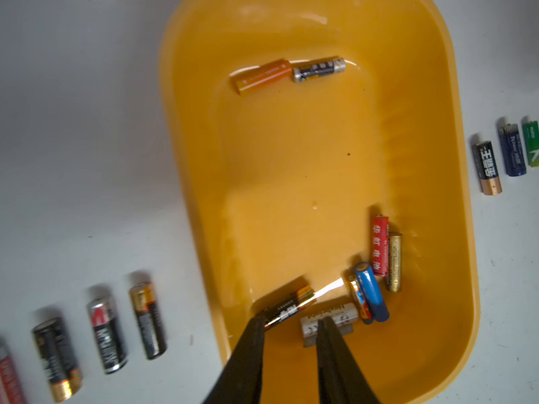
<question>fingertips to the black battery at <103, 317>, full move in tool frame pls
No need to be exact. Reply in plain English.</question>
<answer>It's 5 inches left, 2 inches down and 2 inches forward in the gripper's frame.</answer>
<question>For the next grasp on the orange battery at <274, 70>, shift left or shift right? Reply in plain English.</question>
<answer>That's left.</answer>
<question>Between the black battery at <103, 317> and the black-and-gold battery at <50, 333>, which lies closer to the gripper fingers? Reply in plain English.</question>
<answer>The black battery — that one's closer.</answer>
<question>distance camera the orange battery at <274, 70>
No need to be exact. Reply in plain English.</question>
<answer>Estimated at 7 inches.</answer>
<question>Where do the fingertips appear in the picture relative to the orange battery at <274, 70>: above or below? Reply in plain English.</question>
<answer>The fingertips appear below the orange battery at <274, 70> in the picture.</answer>
